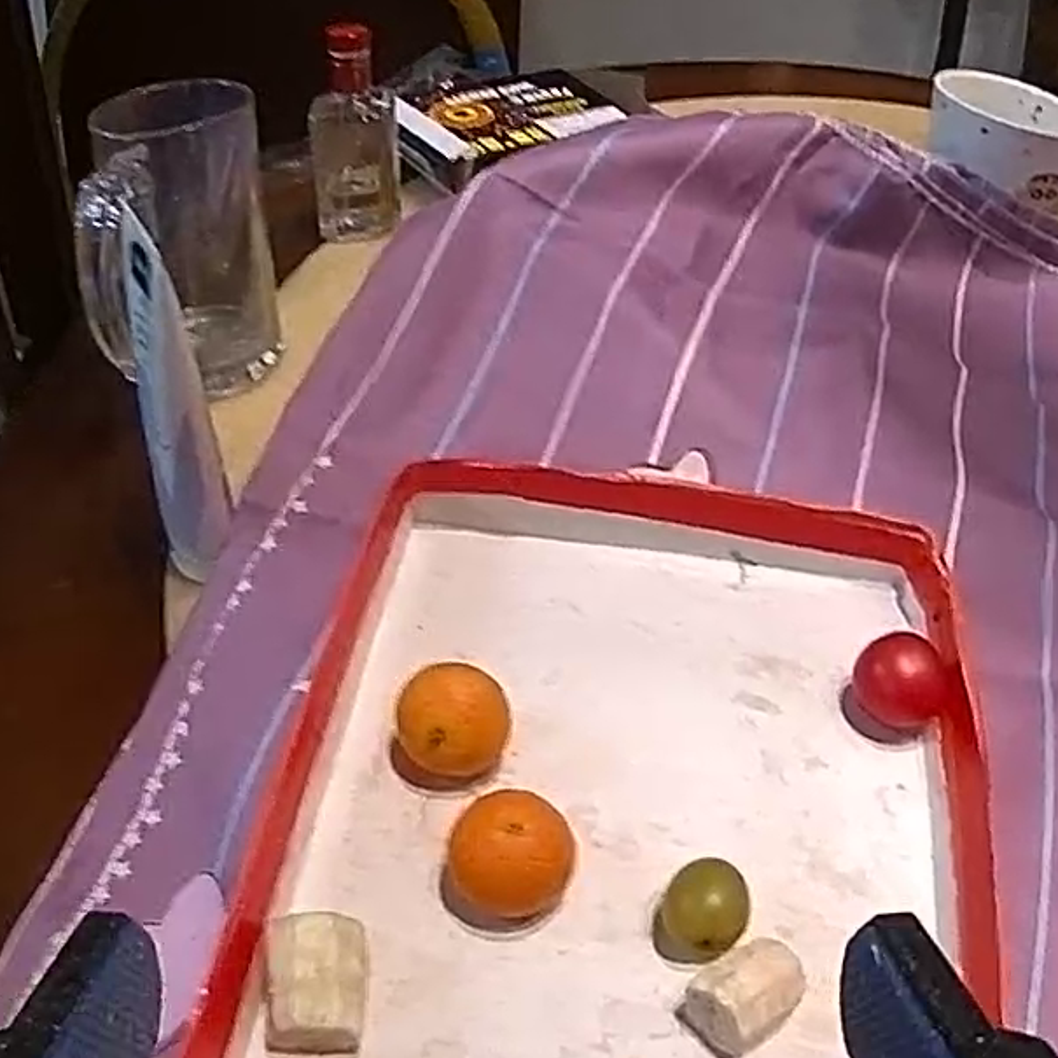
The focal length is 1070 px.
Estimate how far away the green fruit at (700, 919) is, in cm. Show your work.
Real size ≈ 3.1 cm
Opposite edges: (689, 964), (716, 857)
Size in the image = √((716 − 689)² + (964 − 857)²) = 110 px
Distance = focal length × real size / size in the image = 1070 × 3.1 / 110 = 30.2 cm
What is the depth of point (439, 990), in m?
0.285
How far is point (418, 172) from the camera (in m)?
0.660
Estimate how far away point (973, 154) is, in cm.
52.4
